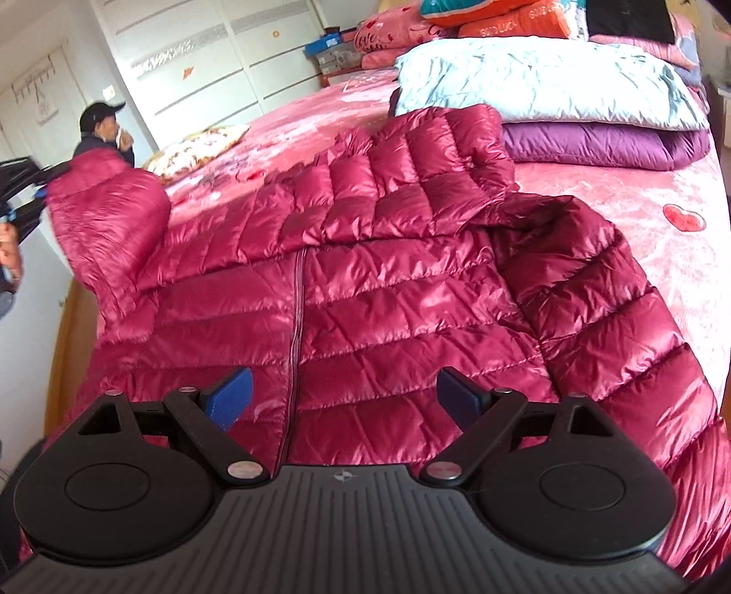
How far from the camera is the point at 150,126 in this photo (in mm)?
1696

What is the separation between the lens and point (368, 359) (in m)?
0.191

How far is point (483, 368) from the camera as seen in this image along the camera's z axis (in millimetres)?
172

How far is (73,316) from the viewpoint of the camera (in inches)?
63.55

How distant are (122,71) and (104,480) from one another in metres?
2.451

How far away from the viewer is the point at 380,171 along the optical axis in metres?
0.341

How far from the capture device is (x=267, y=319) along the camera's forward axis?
231 millimetres

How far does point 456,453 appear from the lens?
0.063m

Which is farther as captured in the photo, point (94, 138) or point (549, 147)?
point (94, 138)

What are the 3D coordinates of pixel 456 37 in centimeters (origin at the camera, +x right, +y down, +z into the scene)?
(42.7, -107.8, 105.8)

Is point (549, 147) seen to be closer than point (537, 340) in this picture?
No

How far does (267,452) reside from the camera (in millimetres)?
163

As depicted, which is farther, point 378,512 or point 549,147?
point 549,147

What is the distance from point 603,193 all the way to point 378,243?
0.839ft

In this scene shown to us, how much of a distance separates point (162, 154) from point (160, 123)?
54.44 inches

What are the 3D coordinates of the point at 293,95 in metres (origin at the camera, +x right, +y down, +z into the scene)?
(-0.447, -1.498, 2.181)

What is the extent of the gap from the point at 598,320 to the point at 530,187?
0.727 feet

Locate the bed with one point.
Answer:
(640, 192)
